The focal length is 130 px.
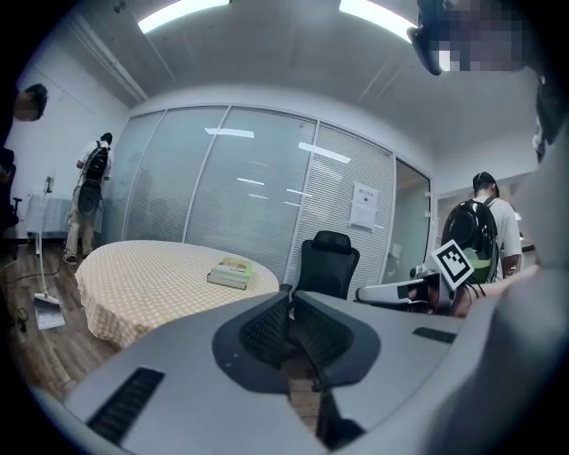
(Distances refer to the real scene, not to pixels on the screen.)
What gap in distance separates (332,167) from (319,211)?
1.708 ft

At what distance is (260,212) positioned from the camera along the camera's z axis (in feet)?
4.135

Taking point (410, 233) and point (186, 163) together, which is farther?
point (410, 233)

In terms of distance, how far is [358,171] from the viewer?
1352 mm

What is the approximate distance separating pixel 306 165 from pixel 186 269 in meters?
1.330

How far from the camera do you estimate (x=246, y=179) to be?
1.260 metres

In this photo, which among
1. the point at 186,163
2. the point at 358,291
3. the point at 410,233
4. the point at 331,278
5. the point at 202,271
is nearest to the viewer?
the point at 358,291

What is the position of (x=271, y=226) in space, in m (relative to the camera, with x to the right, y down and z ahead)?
(-0.137, 0.002, 1.264)

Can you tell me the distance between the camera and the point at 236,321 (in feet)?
0.222

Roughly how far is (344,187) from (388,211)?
646 millimetres

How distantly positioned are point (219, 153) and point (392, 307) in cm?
166.6

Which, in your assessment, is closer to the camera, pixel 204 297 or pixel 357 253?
pixel 204 297

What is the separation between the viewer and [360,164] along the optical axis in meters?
1.358

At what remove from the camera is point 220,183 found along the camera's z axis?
4.057 feet

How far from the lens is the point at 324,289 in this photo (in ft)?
3.436

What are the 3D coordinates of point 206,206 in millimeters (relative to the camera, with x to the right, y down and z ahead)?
(-793, -194, 1218)

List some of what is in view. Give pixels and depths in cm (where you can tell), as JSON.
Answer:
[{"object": "glass wall", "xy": [223, 195]}, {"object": "black office chair", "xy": [327, 267], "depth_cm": 109.3}, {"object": "green book", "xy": [231, 272], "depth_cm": 51.8}]

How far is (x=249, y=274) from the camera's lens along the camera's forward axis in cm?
55.1
